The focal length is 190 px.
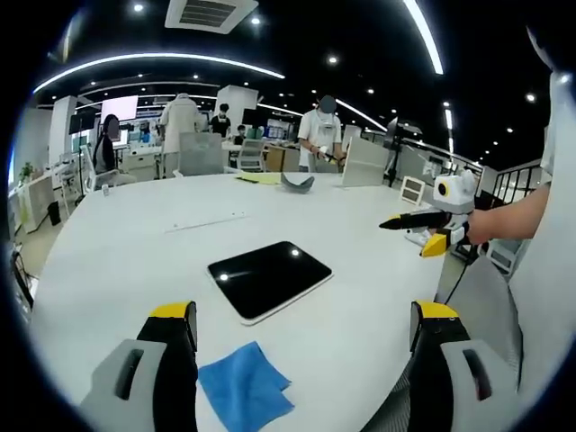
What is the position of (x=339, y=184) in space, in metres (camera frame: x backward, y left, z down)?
(-1.361, -0.307, -0.267)

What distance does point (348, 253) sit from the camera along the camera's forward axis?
1.629ft

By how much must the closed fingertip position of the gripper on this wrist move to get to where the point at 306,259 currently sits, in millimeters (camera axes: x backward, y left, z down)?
(-309, -22, 40)

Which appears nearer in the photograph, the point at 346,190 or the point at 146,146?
the point at 346,190

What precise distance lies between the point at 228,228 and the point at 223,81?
6065 millimetres

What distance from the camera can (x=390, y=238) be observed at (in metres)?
0.624

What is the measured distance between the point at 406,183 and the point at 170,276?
1549mm

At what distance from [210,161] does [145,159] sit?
3.927ft

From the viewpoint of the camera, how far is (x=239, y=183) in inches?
37.62

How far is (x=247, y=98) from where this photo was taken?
513.7 centimetres

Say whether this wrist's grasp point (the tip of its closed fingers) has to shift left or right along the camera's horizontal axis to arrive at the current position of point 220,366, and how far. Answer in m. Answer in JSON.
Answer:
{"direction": "left", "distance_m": 0.093}

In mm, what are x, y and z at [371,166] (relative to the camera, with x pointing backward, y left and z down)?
(-1436, -599, -437)

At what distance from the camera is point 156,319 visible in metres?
0.068

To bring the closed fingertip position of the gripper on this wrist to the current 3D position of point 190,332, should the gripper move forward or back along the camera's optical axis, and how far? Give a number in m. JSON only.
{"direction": "back", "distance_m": 0.048}

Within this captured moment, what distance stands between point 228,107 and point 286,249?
429.0 centimetres

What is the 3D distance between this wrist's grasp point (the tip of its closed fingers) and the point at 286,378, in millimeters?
166

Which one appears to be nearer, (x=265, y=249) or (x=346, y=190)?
(x=265, y=249)

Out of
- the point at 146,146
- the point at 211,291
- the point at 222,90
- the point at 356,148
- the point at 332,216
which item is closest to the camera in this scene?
the point at 211,291

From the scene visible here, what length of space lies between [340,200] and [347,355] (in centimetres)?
81.0

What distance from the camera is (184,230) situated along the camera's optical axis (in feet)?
1.486

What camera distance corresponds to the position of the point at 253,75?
4.040 m

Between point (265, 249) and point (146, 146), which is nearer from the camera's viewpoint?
point (265, 249)

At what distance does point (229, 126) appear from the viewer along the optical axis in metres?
3.923

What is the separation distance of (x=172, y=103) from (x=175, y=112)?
138 mm

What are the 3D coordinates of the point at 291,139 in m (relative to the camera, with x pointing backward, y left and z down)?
(-6.052, 0.234, -2.759)

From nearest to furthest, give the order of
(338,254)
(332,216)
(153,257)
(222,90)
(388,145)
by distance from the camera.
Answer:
1. (153,257)
2. (338,254)
3. (332,216)
4. (388,145)
5. (222,90)

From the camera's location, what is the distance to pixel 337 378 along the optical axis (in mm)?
188
